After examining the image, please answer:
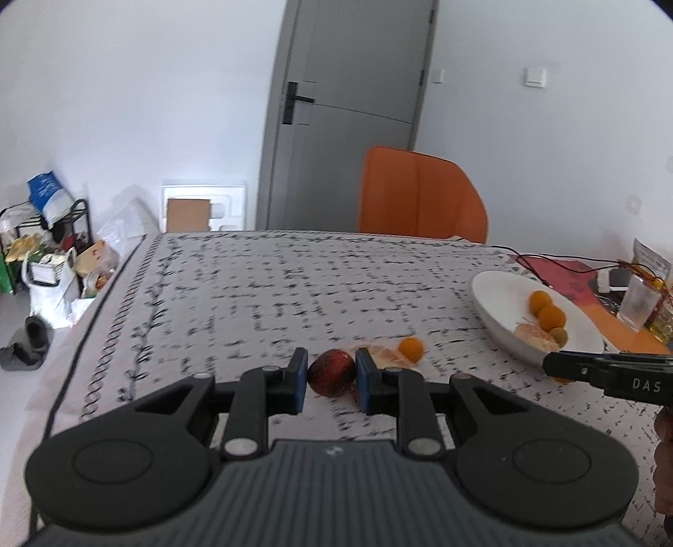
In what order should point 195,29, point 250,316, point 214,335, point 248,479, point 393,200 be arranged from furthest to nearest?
1. point 195,29
2. point 393,200
3. point 250,316
4. point 214,335
5. point 248,479

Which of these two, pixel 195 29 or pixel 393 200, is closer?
pixel 393 200

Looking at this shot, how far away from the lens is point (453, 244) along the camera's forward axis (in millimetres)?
615

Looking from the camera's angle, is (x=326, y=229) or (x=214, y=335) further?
(x=326, y=229)

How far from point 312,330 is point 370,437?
0.401 feet

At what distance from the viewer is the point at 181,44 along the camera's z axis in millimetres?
1112

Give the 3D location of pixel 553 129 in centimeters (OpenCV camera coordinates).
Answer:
(82.0, -56.4, 85.4)

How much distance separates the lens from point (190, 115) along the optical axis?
133.1 cm

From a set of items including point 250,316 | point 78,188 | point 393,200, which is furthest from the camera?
point 78,188

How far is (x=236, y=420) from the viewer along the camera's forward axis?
0.226ft

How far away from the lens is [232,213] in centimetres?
163.3

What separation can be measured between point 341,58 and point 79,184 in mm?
1617

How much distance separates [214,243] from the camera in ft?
1.45

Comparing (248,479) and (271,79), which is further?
(271,79)

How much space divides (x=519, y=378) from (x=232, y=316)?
30.1 centimetres

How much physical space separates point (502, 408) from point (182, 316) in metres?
0.28

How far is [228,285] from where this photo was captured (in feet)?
1.13

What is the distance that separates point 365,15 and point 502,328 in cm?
182.6

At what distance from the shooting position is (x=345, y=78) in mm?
1458

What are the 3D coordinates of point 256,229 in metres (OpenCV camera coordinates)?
(-0.441, -0.295, 1.731)

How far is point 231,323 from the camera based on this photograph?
0.934 feet

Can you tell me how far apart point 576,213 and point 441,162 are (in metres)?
0.52

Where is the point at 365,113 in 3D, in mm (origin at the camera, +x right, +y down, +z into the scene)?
(177, -946, 1591)
